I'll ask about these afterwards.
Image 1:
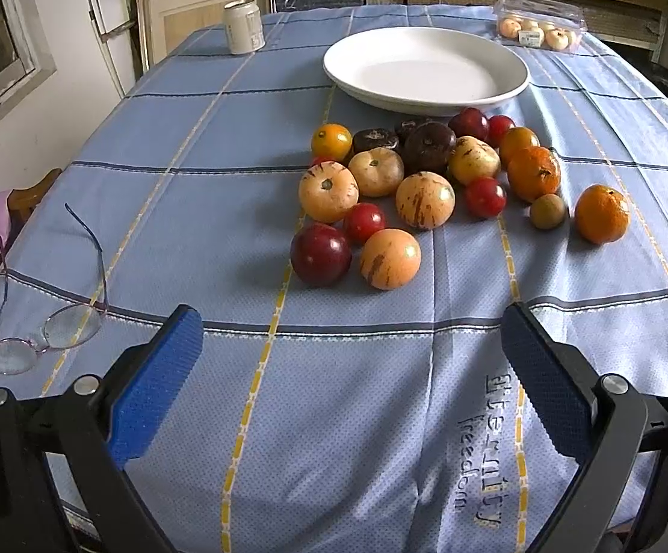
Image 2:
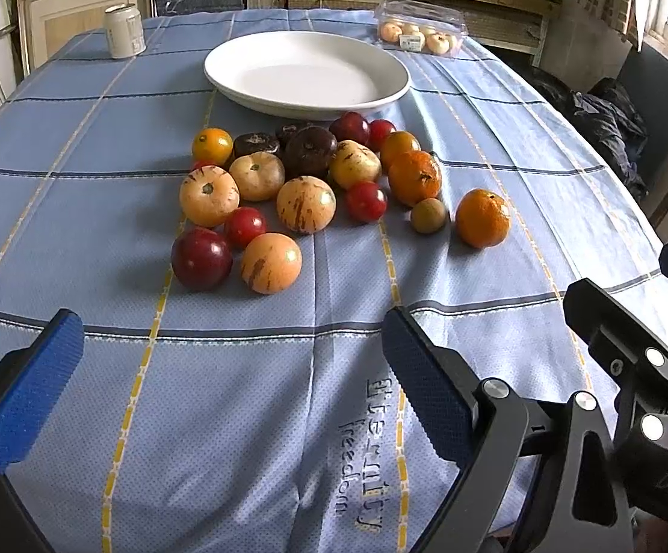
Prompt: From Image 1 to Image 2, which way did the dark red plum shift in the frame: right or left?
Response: left

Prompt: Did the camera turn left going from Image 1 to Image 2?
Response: no

